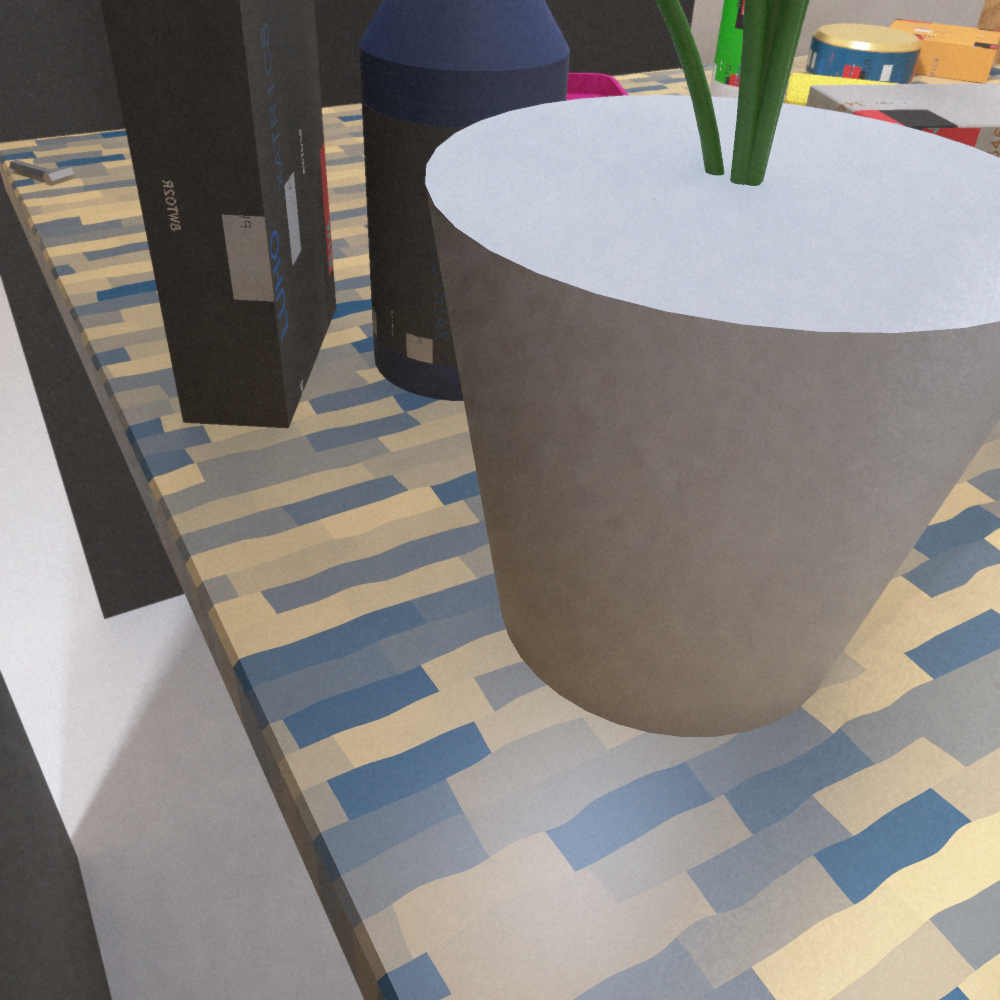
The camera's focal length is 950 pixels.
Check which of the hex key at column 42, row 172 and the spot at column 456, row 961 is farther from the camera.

The hex key at column 42, row 172.

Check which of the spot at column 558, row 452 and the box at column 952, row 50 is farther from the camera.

The box at column 952, row 50.

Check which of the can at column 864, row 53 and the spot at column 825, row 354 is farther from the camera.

The can at column 864, row 53.

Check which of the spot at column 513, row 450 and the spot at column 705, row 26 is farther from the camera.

The spot at column 705, row 26.

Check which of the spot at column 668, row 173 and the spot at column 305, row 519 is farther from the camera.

The spot at column 305, row 519.

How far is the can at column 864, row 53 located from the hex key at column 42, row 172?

About 59.8 centimeters, straight-line.

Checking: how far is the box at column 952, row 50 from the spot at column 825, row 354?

~79.4 centimeters

